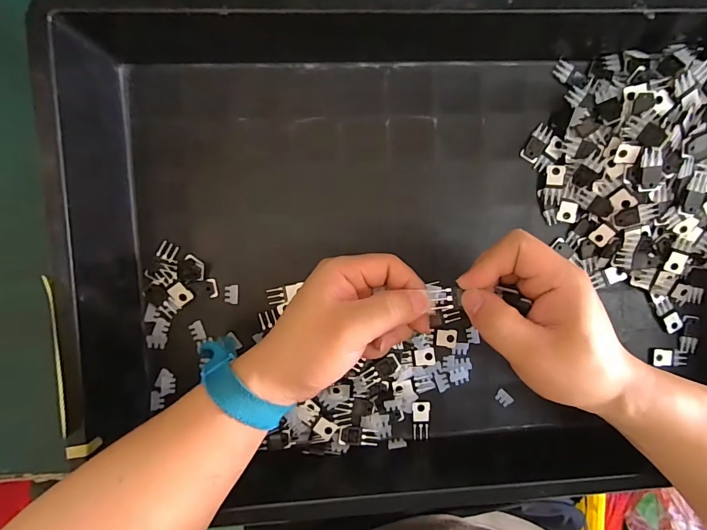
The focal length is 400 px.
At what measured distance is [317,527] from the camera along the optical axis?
0.463 meters

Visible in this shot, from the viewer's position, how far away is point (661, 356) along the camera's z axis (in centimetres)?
33.7

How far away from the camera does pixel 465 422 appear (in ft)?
1.155

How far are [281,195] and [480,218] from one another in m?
0.176

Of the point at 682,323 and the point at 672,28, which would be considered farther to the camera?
the point at 682,323

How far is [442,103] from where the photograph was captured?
337 millimetres

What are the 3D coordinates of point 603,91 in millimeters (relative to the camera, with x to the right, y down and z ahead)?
(212, -147, 313)

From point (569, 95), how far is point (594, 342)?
22.5 centimetres

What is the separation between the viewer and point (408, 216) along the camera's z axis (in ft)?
1.150

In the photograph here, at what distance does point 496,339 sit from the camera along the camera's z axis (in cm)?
22.2

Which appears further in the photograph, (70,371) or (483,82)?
(483,82)

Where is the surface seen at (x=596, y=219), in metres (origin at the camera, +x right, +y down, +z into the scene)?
(0.215, -0.040, 0.326)

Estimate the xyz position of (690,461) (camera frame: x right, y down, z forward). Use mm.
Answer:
(216, 126, 229)

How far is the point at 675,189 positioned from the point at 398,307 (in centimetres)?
25.7

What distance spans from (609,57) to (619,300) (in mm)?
215

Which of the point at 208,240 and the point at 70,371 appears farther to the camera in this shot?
the point at 208,240

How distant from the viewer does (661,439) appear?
227 mm

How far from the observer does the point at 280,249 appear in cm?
35.6

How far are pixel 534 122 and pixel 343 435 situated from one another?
12.78 inches

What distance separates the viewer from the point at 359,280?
0.258 metres

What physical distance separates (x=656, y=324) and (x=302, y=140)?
36.5 centimetres
